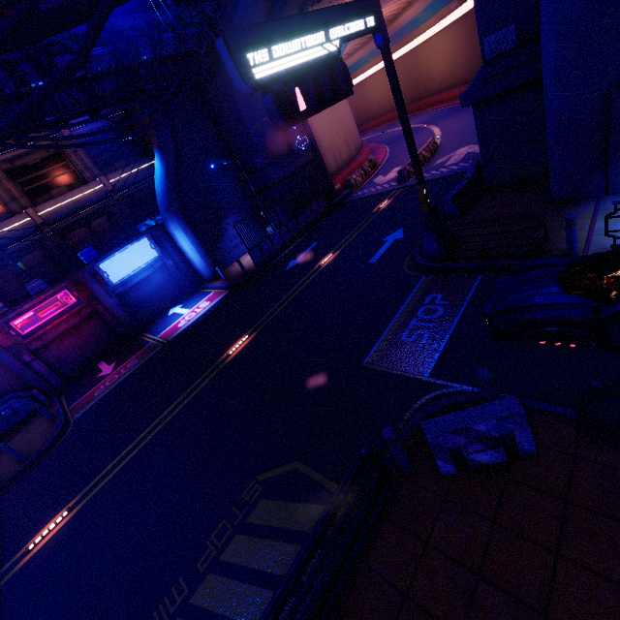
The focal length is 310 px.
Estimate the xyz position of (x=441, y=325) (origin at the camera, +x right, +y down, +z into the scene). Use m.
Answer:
(3.50, 0.43, 8.27)

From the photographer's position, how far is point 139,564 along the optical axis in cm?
656

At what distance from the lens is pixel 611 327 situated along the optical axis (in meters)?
5.11

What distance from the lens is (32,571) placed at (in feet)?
25.3

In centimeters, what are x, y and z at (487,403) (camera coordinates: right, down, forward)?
(279, 147, 486)

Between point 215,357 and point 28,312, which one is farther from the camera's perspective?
point 28,312

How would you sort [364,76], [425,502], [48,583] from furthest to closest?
[364,76] > [48,583] > [425,502]

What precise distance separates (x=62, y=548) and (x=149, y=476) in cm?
245

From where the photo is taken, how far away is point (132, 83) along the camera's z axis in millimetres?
14820

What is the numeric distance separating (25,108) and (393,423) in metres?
6.88

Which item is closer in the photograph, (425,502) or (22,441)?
(425,502)

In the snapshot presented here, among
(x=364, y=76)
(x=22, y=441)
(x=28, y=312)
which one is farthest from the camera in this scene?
(x=364, y=76)

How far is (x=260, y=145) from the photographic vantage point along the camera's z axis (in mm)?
20250

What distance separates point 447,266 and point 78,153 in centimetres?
2624

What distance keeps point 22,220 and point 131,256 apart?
25.0 ft

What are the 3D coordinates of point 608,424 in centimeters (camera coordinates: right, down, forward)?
(453, 174, 470)

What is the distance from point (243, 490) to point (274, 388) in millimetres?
2917

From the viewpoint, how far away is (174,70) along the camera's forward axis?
53.9 ft

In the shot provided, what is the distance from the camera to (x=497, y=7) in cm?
1014

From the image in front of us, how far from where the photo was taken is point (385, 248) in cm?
1370

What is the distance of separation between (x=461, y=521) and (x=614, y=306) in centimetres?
419

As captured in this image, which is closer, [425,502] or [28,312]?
[425,502]

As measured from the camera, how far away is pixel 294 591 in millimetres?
4938
